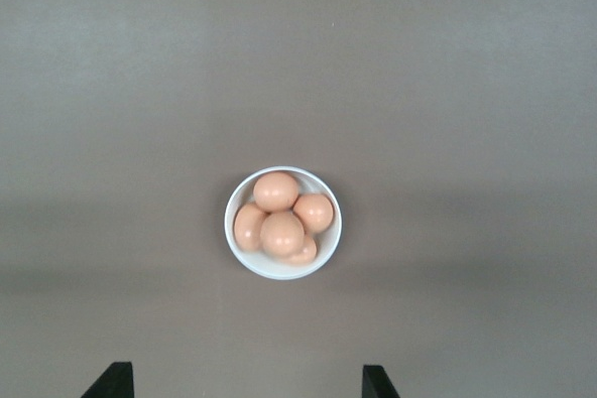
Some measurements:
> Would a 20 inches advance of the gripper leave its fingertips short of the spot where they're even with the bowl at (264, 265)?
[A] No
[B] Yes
A
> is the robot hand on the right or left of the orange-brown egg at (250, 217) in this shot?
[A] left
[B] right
B
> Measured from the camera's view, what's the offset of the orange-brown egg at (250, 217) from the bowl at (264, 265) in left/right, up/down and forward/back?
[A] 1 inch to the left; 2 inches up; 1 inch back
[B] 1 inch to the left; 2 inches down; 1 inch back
A
